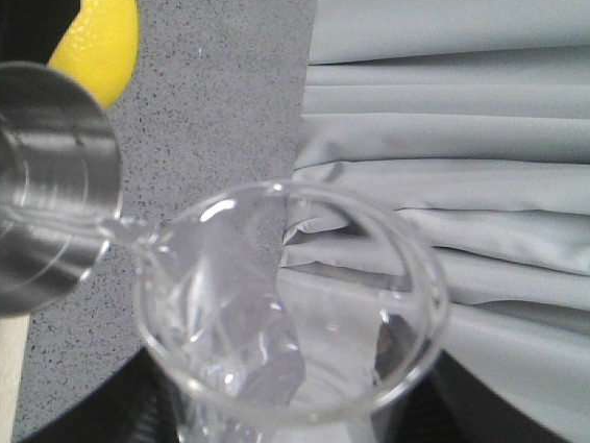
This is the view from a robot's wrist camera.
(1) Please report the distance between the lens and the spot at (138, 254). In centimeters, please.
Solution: 9.0 cm
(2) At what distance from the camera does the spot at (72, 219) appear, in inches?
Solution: 4.3 in
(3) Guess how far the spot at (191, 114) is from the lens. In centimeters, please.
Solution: 39.8 cm
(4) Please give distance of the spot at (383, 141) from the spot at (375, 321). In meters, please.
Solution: 0.446 m
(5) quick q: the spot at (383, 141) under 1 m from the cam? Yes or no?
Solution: Yes
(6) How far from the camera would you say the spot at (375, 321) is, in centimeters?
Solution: 10.5 cm
